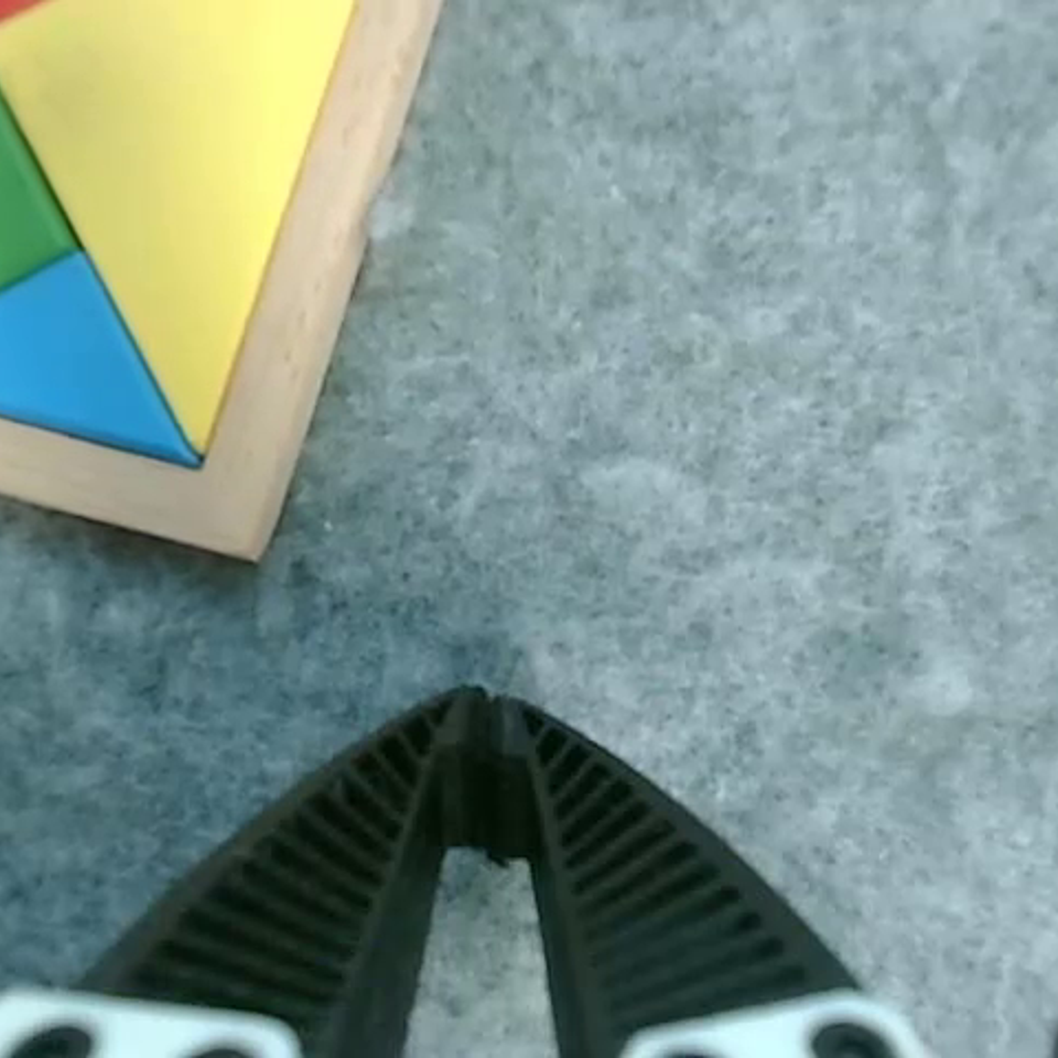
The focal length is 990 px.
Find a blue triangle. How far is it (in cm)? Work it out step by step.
Pixel: (31, 364)
Endpoints: (28, 422), (73, 254)
Span in the image = √((73 - 28)² + (422 - 254)²) = 174 px
True span ≈ 2.3 cm
Distance from the camera = focal length · true span / span in the image = 990 · 2.3 / 174 = 13.1 cm
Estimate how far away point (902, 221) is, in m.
0.143
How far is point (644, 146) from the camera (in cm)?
14.3
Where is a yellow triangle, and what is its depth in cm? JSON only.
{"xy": [177, 155], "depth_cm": 13.2}
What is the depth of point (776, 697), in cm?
13.1
